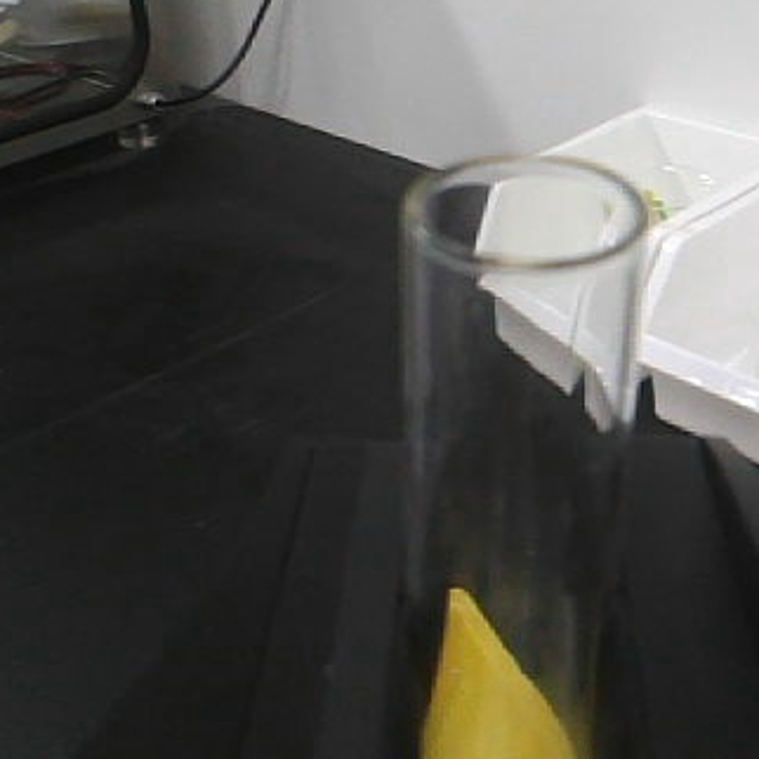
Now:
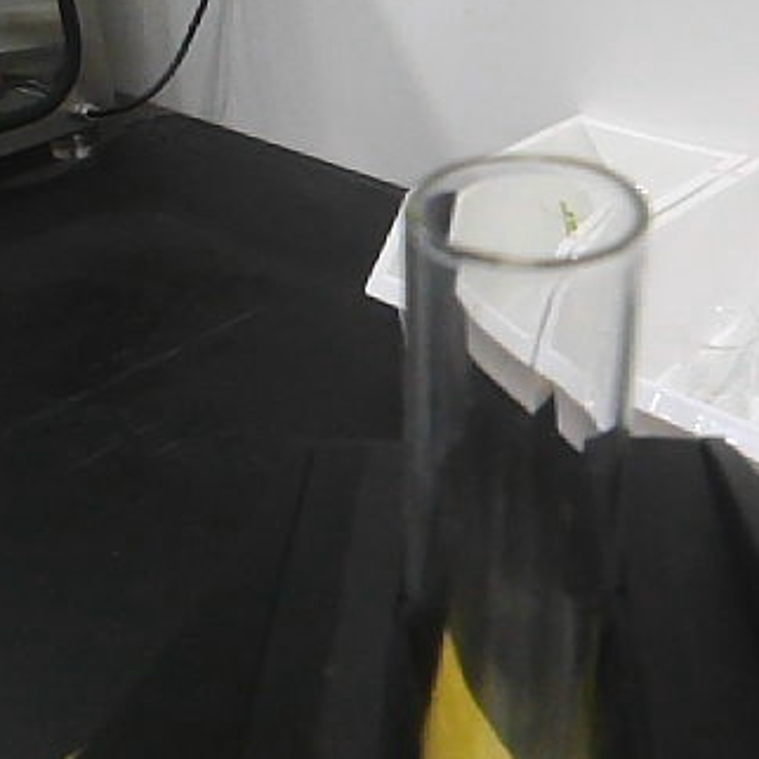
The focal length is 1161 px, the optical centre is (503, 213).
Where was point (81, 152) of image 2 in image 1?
[147, 140]
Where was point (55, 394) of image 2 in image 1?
[134, 372]
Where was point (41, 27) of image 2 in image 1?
[105, 19]
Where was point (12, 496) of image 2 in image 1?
[98, 467]
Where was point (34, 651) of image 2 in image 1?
[126, 614]
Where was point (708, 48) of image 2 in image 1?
out of view
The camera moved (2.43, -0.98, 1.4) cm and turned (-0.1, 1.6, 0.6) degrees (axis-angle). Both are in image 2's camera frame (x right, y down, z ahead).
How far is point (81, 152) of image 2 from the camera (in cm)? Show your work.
Match in image 1: (147, 140)
Lens distortion: small
Without the rotation = (147, 140) rotated by (0.1, -1.6, -0.6) degrees = (110, 141)
Shift in x = 110 - 81 = 29 px
Pixels from centre = 110 - 503 = -393 px
Depth = (focal length · move right - pixels from centre · move ahead) / shift = (1161 · 2.43 - (-393) · 1.4) / 29 = (2821.23 - (-550.2)) / 29 = 3371.43 / 29 = 116.3 cm
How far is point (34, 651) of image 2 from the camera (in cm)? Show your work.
Match in image 1: (126, 614)
Lens distortion: small
Without the rotation = (126, 614) rotated by (0.1, -1.6, -0.6) degrees = (94, 620)
Shift in x = 94 - 34 = 60 px
Pixels from centre = 94 - 503 = -409 px
Depth = (focal length · move right - pixels from centre · move ahead) / shift = (1161 · 2.43 - (-409) · 1.4) / 60 = (2821.23 - (-572.6)) / 60 = 3393.83 / 60 = 56.6 cm
